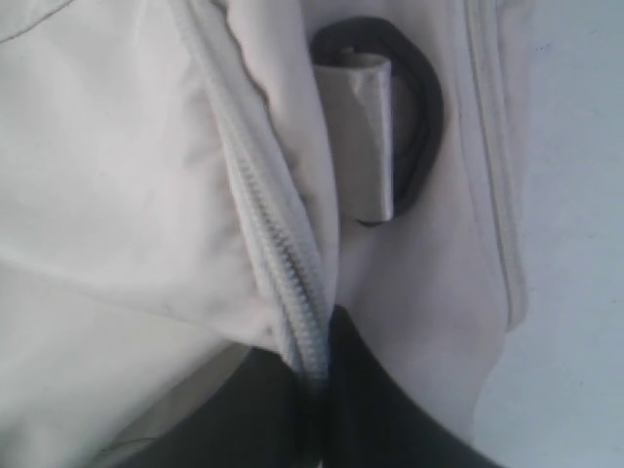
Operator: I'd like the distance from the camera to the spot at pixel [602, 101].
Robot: 11.0 inches
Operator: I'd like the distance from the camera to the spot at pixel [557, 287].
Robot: 11.7 inches
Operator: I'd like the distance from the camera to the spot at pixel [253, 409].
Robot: 2.9 inches
